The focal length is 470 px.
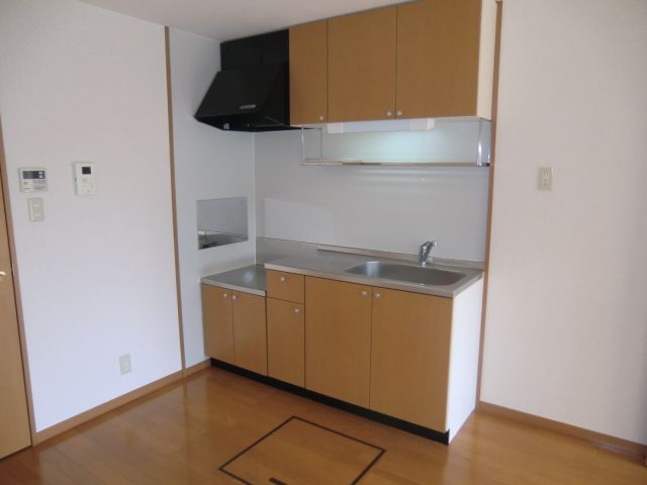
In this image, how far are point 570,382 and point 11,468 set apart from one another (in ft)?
9.76

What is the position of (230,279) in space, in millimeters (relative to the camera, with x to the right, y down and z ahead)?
(-674, 269, 3387)

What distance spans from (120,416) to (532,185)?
109 inches

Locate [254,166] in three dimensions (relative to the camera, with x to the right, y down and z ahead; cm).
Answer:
(-56, -62, 376)

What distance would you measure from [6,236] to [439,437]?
2493 mm

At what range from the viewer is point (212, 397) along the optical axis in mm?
3061

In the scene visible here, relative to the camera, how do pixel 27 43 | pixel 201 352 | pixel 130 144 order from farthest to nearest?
pixel 201 352, pixel 130 144, pixel 27 43

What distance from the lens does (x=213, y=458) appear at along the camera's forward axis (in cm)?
242

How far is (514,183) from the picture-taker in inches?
104

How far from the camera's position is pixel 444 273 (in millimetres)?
2865

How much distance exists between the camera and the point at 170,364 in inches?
128

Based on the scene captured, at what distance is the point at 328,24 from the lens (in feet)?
9.13

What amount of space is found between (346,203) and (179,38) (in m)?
1.56

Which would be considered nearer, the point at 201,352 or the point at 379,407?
the point at 379,407

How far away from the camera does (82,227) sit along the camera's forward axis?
2650 mm

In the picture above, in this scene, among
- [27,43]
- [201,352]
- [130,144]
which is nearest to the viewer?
[27,43]

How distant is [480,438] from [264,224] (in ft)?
7.17

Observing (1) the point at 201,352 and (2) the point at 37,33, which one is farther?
(1) the point at 201,352

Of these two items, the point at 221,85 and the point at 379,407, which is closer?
the point at 379,407

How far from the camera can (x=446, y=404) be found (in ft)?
8.04

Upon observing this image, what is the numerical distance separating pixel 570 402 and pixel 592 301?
59 centimetres

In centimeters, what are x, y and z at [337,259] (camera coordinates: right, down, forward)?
(9, 12, 323)

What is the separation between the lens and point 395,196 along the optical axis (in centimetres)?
308
